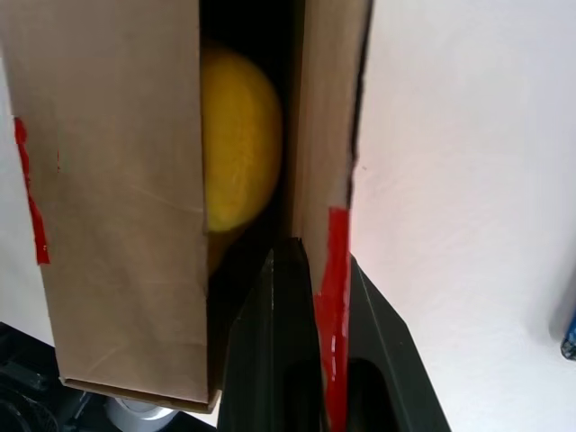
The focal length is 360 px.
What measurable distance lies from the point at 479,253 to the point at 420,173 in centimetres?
5.6

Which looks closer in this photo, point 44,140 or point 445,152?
point 44,140

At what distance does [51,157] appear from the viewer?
0.081 metres

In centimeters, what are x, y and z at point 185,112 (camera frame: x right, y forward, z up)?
(-2.1, 7.6, 2.2)

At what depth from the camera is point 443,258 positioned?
194 mm

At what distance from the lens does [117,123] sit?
0.078 metres

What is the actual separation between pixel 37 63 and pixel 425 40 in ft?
0.508

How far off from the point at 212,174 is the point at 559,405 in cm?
25.5

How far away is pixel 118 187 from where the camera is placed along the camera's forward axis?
0.082 metres

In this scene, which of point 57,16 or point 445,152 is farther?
point 445,152

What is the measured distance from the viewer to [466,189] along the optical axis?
18.1cm

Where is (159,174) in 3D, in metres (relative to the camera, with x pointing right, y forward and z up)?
(-0.028, 0.081, 0.010)

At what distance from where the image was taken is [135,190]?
82mm

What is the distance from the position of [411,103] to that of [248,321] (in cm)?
14.8

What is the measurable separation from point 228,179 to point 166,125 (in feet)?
0.062

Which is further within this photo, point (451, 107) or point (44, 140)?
point (451, 107)

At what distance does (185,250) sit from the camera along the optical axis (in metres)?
0.085

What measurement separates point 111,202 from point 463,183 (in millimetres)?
166

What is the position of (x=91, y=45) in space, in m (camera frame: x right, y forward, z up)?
(-0.040, 0.073, 0.036)

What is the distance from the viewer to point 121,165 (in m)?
0.080

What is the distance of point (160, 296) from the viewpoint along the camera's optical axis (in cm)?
8.8
